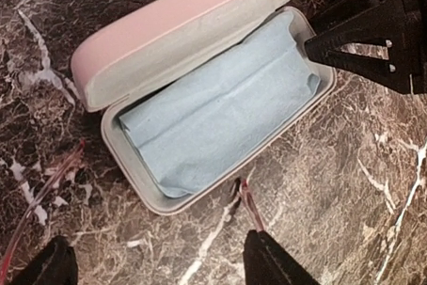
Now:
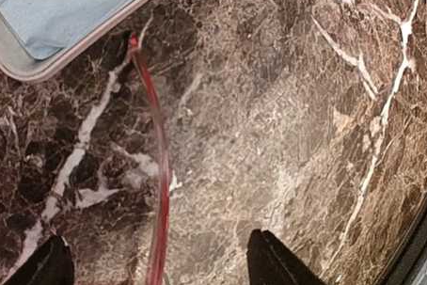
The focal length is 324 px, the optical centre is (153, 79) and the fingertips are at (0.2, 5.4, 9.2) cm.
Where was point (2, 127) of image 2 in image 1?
[141, 246]
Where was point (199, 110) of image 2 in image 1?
[279, 232]
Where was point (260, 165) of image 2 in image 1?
[312, 266]
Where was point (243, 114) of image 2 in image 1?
[305, 233]
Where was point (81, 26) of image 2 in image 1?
[207, 178]
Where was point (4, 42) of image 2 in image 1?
[142, 179]
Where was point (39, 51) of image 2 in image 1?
[171, 190]
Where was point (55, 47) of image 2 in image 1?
[185, 191]
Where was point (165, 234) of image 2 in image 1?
out of view
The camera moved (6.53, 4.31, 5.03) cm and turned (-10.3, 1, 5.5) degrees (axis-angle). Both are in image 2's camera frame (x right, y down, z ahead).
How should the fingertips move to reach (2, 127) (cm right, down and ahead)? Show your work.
In image 1: (141, 246)
Lens distortion: too large to triangulate
Depth by eye ≈ 13.3 cm
Right of the camera ≈ -6.8 cm
Down from the camera ≈ 2.1 cm
Offset = (right, down, depth) − fingertips = (-6.8, 2.1, 13.3) − (0.2, 5.4, 9.2) = (-7.0, -3.3, 4.1) cm
Between the fingers? no
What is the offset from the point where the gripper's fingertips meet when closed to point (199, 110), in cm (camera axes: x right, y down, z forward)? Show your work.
In image 1: (279, 232)
Lens distortion: too large to triangulate
Depth by eye ≈ 15.2 cm
Right of the camera = (x − centre x) × depth / focal length = (199 − 153) × 15.2 / 324 = 2.2 cm
Down from the camera = (y − centre y) × depth / focal length = (110 − 79) × 15.2 / 324 = 1.5 cm
Offset = (right, down, depth) − fingertips = (2.2, 1.5, 15.2) − (0.2, 5.4, 9.2) = (2.0, -3.9, 6.0) cm
Between the fingers? no
